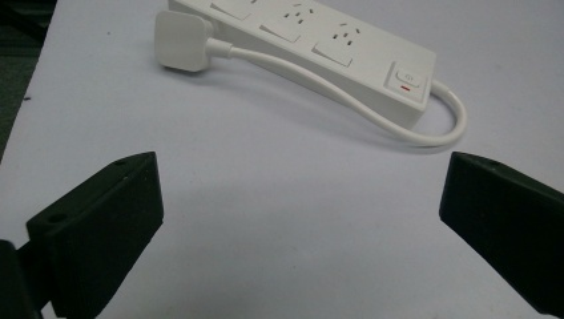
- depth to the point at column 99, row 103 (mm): 182
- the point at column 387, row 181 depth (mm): 188
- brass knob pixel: no brass knob in this image
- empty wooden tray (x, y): not in frame
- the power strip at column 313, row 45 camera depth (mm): 219
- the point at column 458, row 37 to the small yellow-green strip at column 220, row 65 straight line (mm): no small yellow-green strip in this image
